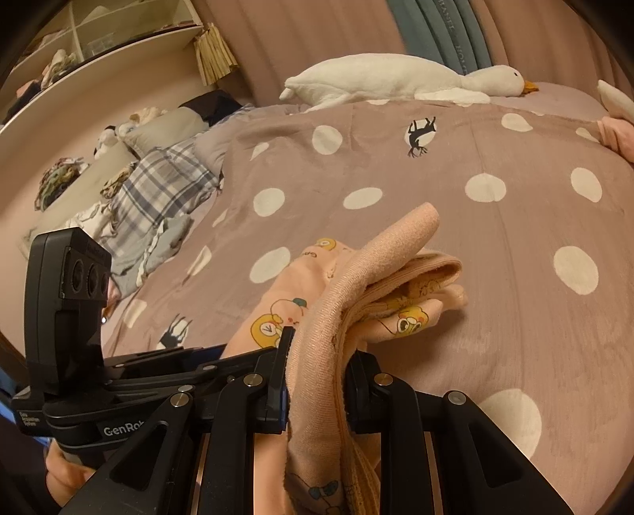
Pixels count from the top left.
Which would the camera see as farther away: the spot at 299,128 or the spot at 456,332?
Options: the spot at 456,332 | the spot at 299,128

the spot at 299,128

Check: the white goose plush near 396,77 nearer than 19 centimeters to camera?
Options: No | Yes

No

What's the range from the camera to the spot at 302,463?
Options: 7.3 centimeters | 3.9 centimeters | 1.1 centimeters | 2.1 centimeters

7.3 centimeters

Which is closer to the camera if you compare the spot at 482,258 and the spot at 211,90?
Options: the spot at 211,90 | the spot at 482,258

the spot at 482,258

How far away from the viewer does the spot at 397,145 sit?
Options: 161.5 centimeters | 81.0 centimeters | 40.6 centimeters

40.6 centimeters

